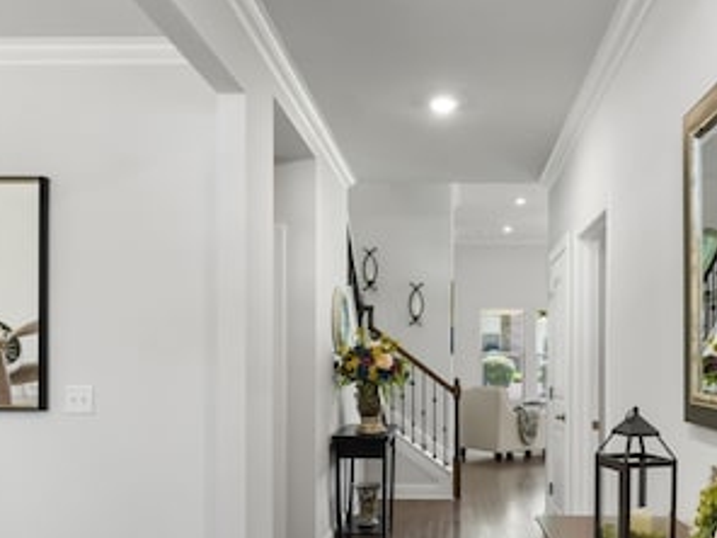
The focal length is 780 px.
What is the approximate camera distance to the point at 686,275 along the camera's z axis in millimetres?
2181

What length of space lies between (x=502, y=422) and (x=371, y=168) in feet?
15.5

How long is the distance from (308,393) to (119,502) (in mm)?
1526

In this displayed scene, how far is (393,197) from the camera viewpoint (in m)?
8.52

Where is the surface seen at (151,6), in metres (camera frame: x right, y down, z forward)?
(-0.62, -0.79, 2.58)

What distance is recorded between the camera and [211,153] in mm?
3598

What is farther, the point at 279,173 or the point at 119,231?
the point at 279,173

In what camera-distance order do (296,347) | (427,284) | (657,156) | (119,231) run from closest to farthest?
(657,156), (119,231), (296,347), (427,284)

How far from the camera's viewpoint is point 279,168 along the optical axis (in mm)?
4925

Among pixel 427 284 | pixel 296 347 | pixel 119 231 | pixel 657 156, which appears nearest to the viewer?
pixel 657 156

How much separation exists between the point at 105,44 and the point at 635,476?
2.84 m

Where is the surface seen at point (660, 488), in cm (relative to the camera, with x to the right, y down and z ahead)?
(97, 70, 235)

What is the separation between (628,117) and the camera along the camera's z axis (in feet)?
10.3

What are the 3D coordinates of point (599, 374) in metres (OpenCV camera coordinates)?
(1.42, 0.62, 4.40)

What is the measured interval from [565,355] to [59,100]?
319 centimetres

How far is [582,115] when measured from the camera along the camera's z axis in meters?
4.21

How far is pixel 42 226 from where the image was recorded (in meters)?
3.58

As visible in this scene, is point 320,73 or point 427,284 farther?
point 427,284

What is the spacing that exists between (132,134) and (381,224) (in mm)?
5078

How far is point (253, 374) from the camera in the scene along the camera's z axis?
3.38 meters

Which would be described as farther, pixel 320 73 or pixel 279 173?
pixel 279 173

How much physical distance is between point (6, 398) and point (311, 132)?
2.18 metres

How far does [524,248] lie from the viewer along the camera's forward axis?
1133 cm
